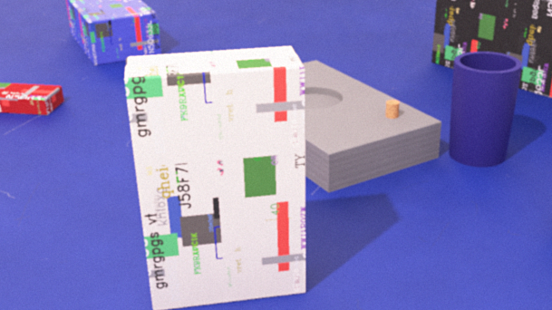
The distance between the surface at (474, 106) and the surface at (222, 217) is 17 centimetres.
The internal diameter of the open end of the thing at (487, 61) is 3 centimetres.
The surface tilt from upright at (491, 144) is 3°.
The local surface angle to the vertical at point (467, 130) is 2°.
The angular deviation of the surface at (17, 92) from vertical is 90°.
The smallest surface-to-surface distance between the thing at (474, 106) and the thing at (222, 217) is 13 centimetres.
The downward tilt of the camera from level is 26°.
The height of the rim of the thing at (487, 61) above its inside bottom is 5 centimetres.
